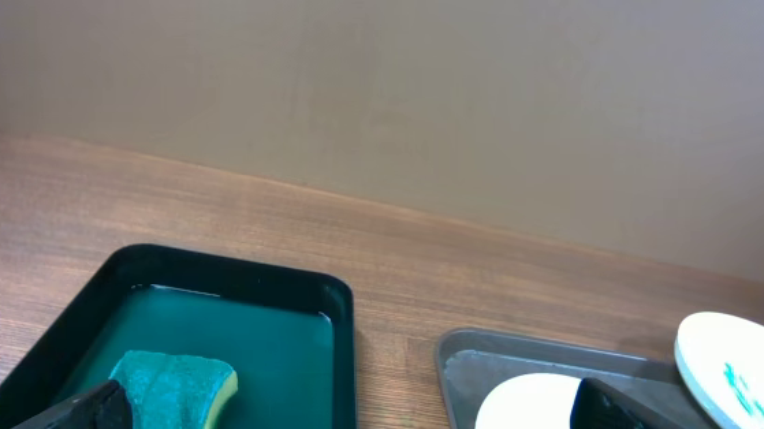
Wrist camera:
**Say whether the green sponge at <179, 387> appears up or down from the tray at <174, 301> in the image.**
down

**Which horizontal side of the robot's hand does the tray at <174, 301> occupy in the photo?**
left

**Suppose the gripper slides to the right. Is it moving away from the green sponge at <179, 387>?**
yes

